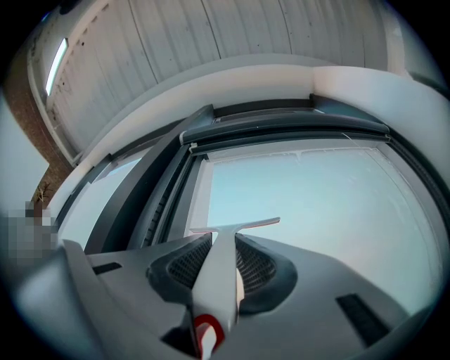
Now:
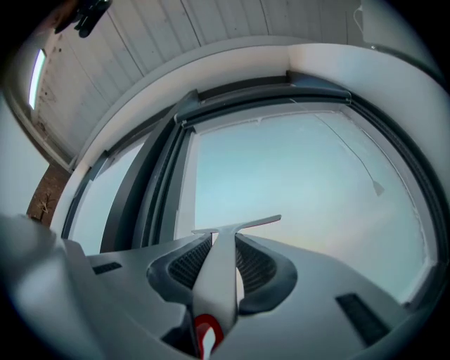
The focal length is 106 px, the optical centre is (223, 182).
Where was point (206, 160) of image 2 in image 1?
[222, 216]
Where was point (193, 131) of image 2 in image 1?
[205, 158]
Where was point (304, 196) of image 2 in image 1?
out of view
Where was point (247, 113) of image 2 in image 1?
[283, 144]
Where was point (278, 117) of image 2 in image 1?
[320, 154]
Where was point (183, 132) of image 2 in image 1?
[191, 158]
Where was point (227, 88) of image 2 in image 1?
[246, 107]
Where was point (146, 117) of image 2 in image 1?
[155, 128]
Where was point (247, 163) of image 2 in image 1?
[291, 236]
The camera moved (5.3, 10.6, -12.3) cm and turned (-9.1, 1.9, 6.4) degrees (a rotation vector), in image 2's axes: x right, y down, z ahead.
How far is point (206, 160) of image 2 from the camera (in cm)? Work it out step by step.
In image 1: (222, 216)
Lens distortion: small
Without the rotation = (222, 216) rotated by (9.1, -1.9, -6.4) degrees = (221, 198)
Parallax in y = 198 - 160 = 38 px
Pixels from centre = 198 - 182 = 16 px
Depth = (focal length × move down - pixels from centre × move ahead) / parallax = (106 × 10.6 - 16 × (-12.3)) / 38 = (1123.6 - (-196.8)) / 38 = 1320.4 / 38 = 34.7 cm
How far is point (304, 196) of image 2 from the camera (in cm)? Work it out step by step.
In image 1: out of view, so can't triangulate
Depth ≈ 19.6 cm
